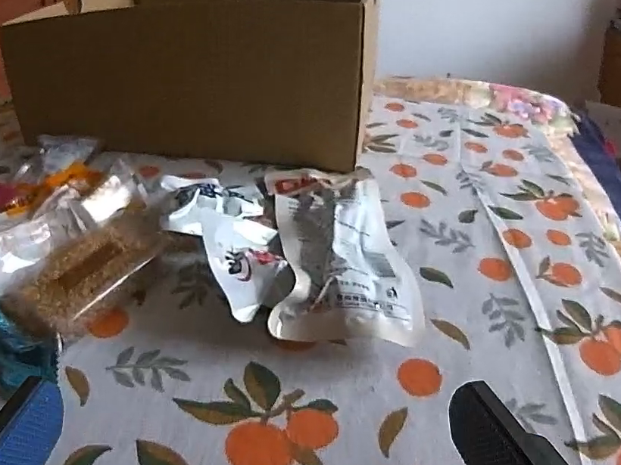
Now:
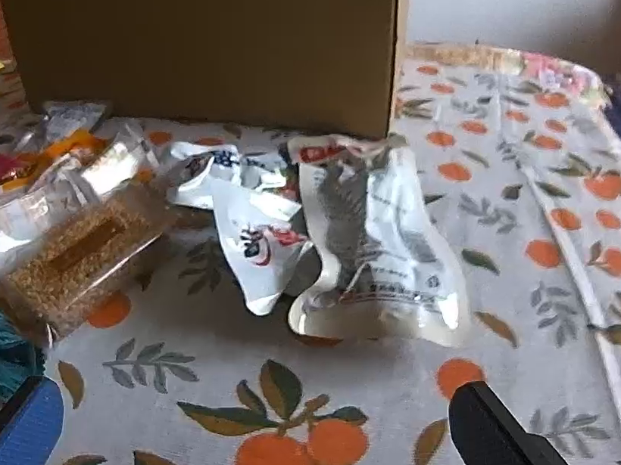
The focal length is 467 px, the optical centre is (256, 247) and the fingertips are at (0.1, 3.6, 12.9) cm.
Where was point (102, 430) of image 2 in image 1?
[107, 423]
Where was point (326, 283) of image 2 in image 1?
[299, 295]
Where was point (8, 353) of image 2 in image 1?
[26, 356]
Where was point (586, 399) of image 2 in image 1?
[533, 390]
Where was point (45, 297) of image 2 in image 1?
[54, 310]
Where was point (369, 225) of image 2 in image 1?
[336, 246]
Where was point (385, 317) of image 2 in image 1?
[350, 321]
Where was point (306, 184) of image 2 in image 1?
[281, 213]
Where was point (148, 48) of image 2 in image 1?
[137, 89]
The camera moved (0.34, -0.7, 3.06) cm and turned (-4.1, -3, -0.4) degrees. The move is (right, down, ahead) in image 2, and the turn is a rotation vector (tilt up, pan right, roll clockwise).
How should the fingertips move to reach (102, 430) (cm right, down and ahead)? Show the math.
Match in image 1: (107, 423)
Lens distortion: significant, but it mostly cancels in the depth
Without the rotation = (107, 423) rotated by (4.1, 3, 0.4) degrees = (136, 383)
Disparity in y = 383 − 430 = -47 px
Pixels from centre = 383 − 247 = 136 px
Depth = (focal length × move down − pixels from centre × move ahead) / disparity = (467 × (-0.7) − 136 × 3.06) / (-47) = (-326.9 − 416.16) / (-47) = -743.06 / (-47) = 15.8 cm
Right of the camera ≈ -5.7 cm
Down from the camera ≈ 6.8 cm
Offset = (right, down, depth) − fingertips = (-5.7, 6.8, 15.8) − (0.1, 3.6, 12.9) = (-5.8, 3.2, 2.9) cm
Between the fingers? no
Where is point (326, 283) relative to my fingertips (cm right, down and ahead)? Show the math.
Match in image 1: (299, 295)
Lens distortion: small
Without the rotation = (299, 295) rotated by (4.1, 3, 0.4) degrees = (323, 262)
Disparity in y = 262 − 283 = -21 px
Pixels from centre = 262 − 247 = 15 px
Depth = (focal length × move down − pixels from centre × move ahead) / disparity = (467 × (-0.7) − 15 × 3.06) / (-21) = (-326.9 − 45.9) / (-21) = -372.8 / (-21) = 17.8 cm
Right of the camera = (x − centre x) × depth / focal length = (326 − 256) × 17.8 / 467 = 2.7 cm
Down from the camera = (y − centre y) × depth / focal length = (283 − 247) × 17.8 / 467 = 1.4 cm
Offset = (right, down, depth) − fingertips = (2.7, 1.4, 17.8) − (0.1, 3.6, 12.9) = (2.6, -2.2, 4.9) cm
Between the fingers? no
